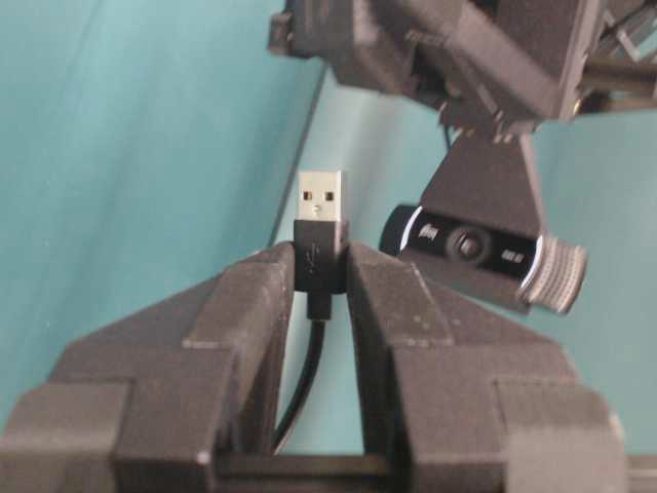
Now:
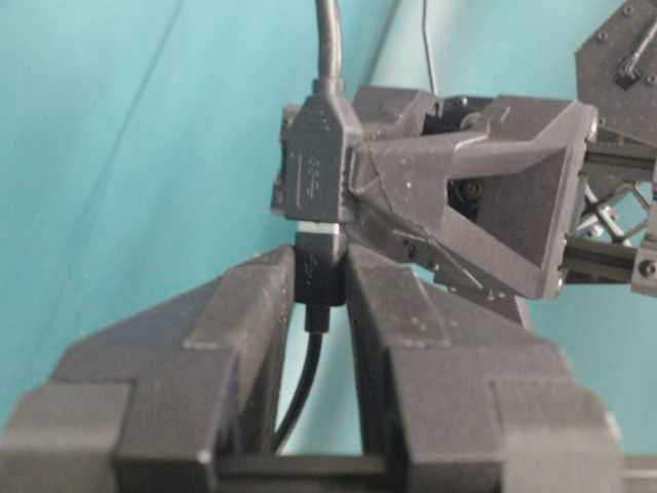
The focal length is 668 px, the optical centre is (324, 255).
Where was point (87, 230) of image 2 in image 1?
[59, 117]
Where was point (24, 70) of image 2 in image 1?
out of view
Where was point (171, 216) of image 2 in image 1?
[149, 104]
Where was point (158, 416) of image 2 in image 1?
on the gripper
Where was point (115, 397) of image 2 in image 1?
on the gripper
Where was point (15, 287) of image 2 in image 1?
out of view
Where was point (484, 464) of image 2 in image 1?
on the gripper
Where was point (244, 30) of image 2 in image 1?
out of view
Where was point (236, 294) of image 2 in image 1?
on the gripper
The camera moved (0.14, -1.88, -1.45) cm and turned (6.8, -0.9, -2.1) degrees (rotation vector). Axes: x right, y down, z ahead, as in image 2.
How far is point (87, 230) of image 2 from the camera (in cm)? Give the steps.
Match in image 1: (59, 117)
Lens distortion: small
Without the rotation = (59, 117) rotated by (-6.8, 0.9, 2.1) degrees = (79, 189)
Disparity in y = 189 − 230 = -41 px
Pixels from centre = 189 − 255 = -66 px
Depth = (focal length × move down − pixels from centre × move ahead) ÷ disparity = (668 × (-1.88) − (-66) × (-1.45)) ÷ (-41) = (-1255.84 − 95.7) ÷ (-41) = -1351.54 ÷ (-41) = 33.0 cm
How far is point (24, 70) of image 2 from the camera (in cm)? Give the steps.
Match in image 1: out of view, so can't triangulate
Depth ≈ 27.4 cm
